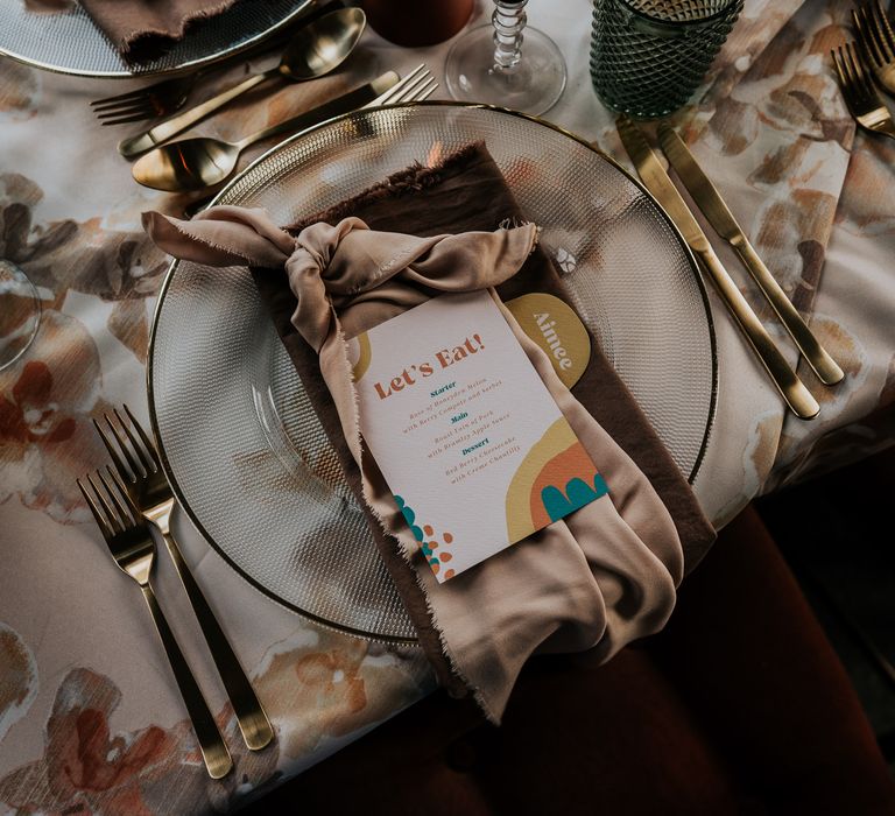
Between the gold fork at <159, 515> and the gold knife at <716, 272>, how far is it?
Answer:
about 354 mm
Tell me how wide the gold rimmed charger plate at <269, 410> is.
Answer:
about 313 mm
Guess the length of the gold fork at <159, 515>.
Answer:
about 207 mm
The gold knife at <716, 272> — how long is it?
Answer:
about 213 mm
